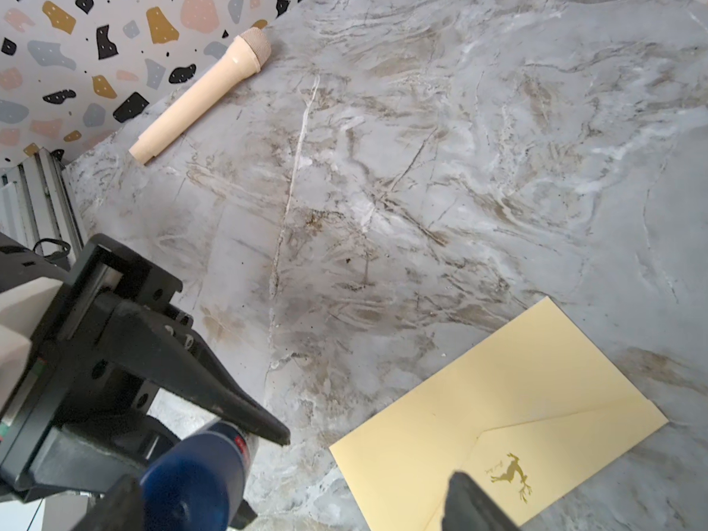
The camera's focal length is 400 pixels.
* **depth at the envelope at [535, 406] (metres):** 0.33
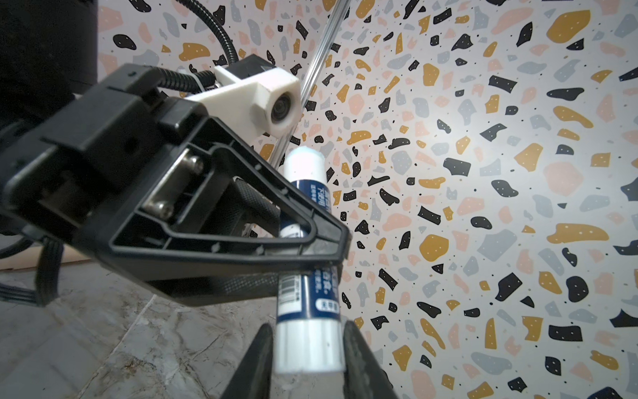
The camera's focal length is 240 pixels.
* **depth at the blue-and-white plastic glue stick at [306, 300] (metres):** 0.09
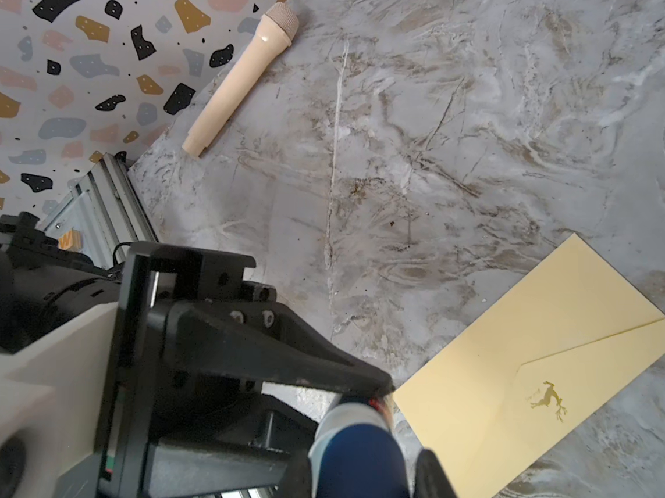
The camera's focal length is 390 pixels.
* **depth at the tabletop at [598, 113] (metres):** 0.36
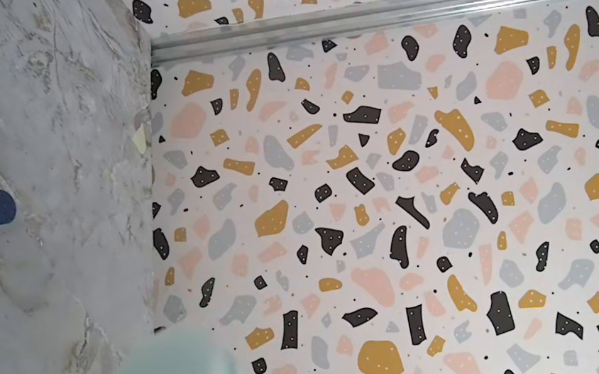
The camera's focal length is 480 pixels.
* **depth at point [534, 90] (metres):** 0.72
